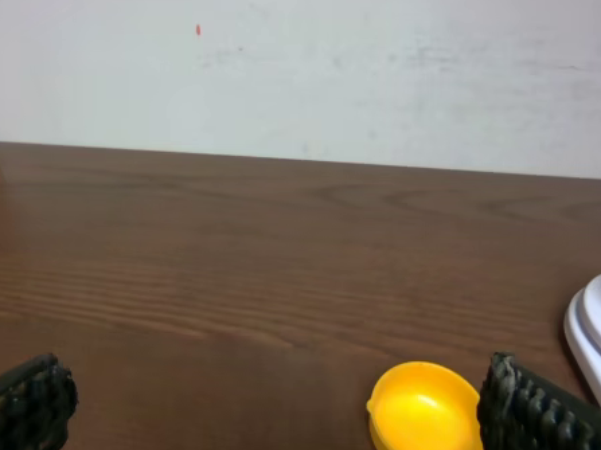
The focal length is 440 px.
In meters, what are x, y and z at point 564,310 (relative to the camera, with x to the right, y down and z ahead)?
(0.214, 0.070, 0.361)

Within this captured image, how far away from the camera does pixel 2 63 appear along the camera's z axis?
1.912 feet

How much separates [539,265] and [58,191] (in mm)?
527

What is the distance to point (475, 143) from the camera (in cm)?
58.4

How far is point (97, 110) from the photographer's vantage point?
23.86 inches

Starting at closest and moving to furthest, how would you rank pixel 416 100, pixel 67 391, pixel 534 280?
pixel 67 391 → pixel 534 280 → pixel 416 100

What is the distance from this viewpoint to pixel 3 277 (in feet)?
1.208

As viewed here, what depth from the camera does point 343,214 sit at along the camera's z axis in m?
0.486

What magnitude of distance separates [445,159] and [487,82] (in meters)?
0.106

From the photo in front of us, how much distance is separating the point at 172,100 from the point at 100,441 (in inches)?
17.97

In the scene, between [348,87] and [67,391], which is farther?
[348,87]

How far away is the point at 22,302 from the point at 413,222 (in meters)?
0.376

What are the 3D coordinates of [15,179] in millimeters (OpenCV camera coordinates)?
(-359, -58, 532)

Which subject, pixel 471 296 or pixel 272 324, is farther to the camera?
pixel 471 296

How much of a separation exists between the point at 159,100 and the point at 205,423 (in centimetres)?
46.1

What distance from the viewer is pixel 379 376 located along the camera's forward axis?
0.296m

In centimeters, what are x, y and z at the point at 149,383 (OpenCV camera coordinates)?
(-10.0, 10.5, 28.2)

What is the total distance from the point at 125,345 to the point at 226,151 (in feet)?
1.201

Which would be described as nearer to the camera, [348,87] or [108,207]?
[108,207]

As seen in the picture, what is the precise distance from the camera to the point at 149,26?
54.4 cm

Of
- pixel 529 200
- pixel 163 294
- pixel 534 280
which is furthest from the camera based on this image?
pixel 529 200

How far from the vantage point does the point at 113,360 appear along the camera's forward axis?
296 millimetres

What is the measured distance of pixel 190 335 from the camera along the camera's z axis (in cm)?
32.1
